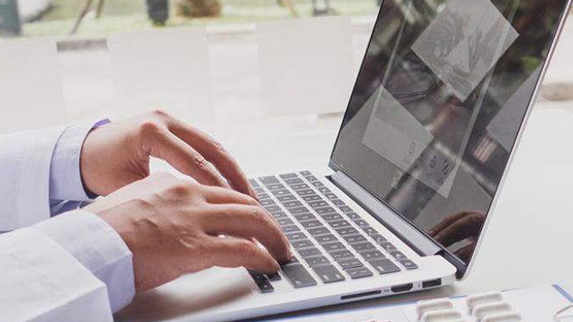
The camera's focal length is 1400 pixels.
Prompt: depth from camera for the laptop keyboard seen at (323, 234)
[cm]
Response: Roughly 89.6 centimetres.

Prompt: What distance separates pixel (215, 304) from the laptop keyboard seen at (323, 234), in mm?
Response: Roughly 130 millimetres.

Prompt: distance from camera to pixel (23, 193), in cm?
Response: Roughly 99.7 centimetres.

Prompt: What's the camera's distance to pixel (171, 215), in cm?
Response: Roughly 79.3 centimetres.

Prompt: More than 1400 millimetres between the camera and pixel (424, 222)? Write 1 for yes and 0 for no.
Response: 0

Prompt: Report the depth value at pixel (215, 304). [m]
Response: Roughly 0.790 metres.

